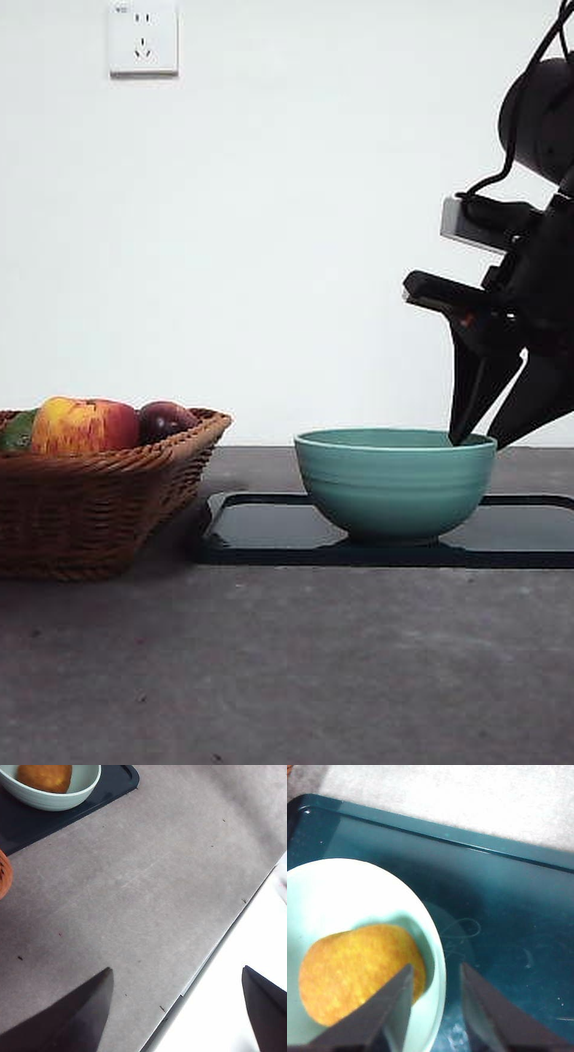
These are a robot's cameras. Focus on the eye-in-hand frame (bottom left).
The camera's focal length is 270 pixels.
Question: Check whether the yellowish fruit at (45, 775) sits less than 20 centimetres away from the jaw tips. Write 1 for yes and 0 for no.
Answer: 0

